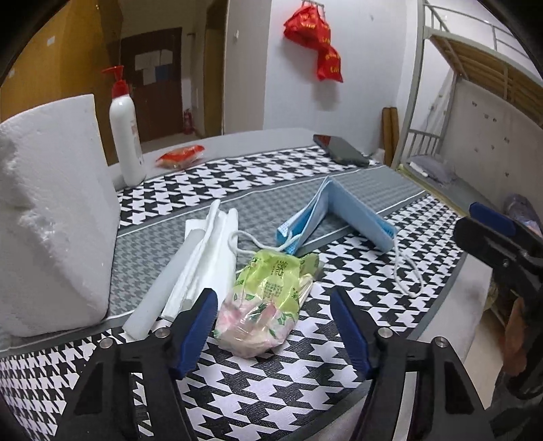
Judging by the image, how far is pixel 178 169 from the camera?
313mm

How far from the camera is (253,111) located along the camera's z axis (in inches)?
50.54

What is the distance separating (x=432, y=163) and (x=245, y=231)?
1.634 metres

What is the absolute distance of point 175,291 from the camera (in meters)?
0.125

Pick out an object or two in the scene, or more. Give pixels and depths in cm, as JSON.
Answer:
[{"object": "blue mask", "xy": [353, 214], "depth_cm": 20.1}, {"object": "green tissue pack", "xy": [265, 299], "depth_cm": 12.1}, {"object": "desk", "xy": [305, 383], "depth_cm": 10.7}]

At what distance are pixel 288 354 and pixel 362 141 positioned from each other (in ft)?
6.971

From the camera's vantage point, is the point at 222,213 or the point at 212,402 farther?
the point at 222,213

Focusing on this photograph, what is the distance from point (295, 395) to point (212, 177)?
0.937 ft

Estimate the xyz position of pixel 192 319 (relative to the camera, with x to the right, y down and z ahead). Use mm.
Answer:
(-35, 36, 82)

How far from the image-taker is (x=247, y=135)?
1.510ft

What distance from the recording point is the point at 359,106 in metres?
1.485

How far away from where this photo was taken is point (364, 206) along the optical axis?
0.623 ft

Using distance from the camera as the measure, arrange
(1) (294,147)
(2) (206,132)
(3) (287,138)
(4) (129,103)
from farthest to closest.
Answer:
1. (2) (206,132)
2. (3) (287,138)
3. (1) (294,147)
4. (4) (129,103)

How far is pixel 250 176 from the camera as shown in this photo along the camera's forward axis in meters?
0.298

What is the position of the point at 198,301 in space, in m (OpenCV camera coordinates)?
(-0.037, 0.032, 0.095)

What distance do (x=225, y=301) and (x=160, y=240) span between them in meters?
0.115

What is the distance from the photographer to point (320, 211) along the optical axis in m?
0.210

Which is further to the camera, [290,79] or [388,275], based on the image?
[290,79]
